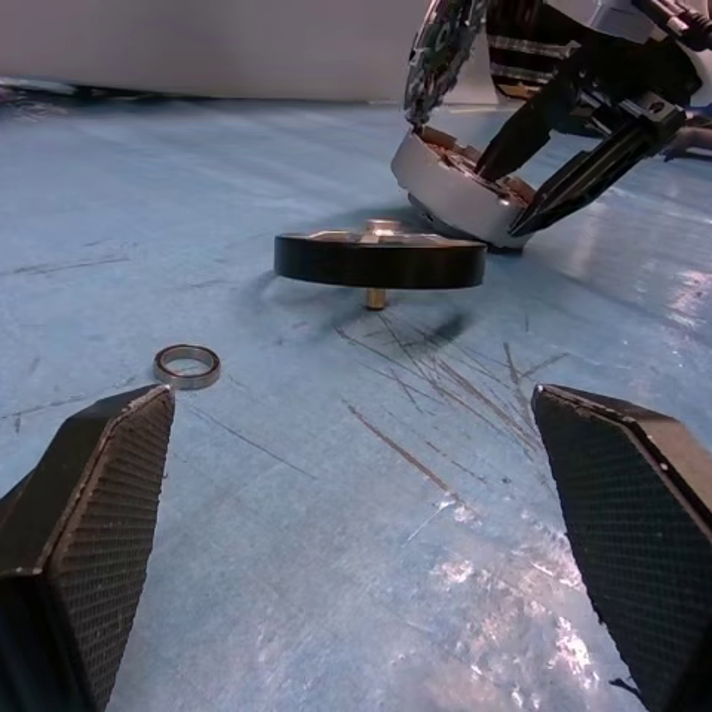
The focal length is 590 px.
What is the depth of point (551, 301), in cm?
27.2
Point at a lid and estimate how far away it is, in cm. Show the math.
Pixel: (429, 73)
Opposite edges: (413, 46), (460, 67)
Span in the image = √((460 − 413)² + (67 − 46)²) = 51 px
True span ≈ 2.9 cm
Distance from the camera = focal length × true span ÷ span in the image = 590 × 2.9 ÷ 51 = 33.5 cm
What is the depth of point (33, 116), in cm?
46.1
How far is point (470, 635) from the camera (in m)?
0.113
